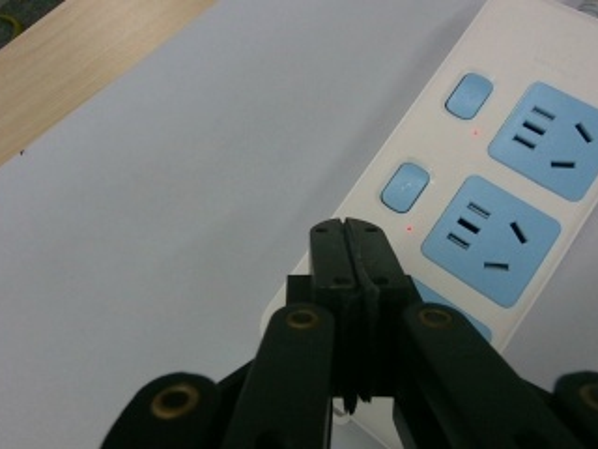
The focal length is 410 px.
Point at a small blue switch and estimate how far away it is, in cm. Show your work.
Pixel: (468, 98)
Endpoints: (454, 115), (483, 76)
Apparent size = sqrt((483 - 454)^2 + (115 - 76)^2) = 49 px
Physical size: about 1.9 cm
Depth = focal length * physical size / apparent size = 410 * 1.9 / 49 = 15.9 cm
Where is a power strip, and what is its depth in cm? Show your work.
Pixel: (486, 176)
Endpoints: (423, 94), (593, 207)
Apparent size = sqrt((593 - 423)^2 + (207 - 94)^2) = 204 px
Physical size: about 6.9 cm
Depth = focal length * physical size / apparent size = 410 * 6.9 / 204 = 13.9 cm
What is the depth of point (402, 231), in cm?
14.0
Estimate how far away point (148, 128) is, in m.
0.205
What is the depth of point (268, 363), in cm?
6.1
